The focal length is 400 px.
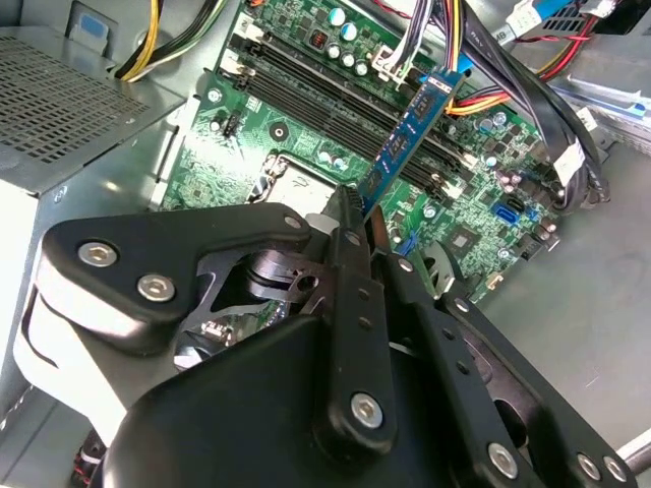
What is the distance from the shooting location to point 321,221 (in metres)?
0.138

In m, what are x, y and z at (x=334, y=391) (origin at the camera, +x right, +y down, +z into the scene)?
(0.002, 0.025, 0.066)

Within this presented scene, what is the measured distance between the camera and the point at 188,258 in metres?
0.084

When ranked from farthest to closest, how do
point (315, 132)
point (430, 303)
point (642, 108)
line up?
point (315, 132)
point (642, 108)
point (430, 303)

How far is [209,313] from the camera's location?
10.0cm

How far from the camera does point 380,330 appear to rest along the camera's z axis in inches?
3.41

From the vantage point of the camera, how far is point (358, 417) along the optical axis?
0.064 m

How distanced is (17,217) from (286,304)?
86 millimetres

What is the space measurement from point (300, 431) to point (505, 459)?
0.115ft

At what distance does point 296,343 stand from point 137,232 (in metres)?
0.040

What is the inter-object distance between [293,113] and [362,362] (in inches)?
7.68

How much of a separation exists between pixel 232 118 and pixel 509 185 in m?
0.178

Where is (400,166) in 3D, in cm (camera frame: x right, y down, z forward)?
(2.8, -2.8, 15.1)

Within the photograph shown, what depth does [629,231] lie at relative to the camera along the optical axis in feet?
0.754

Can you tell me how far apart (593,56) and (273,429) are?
0.632 ft

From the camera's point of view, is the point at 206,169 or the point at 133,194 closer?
the point at 133,194

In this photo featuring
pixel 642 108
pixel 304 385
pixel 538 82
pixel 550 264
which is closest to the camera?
pixel 304 385

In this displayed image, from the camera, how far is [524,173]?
0.258m

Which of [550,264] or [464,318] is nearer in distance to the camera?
[464,318]

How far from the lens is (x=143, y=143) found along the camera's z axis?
0.664 feet

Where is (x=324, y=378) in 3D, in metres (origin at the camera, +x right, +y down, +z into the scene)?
(0.000, 0.024, 0.071)

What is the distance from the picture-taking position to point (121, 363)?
70mm

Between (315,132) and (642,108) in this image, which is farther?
(315,132)
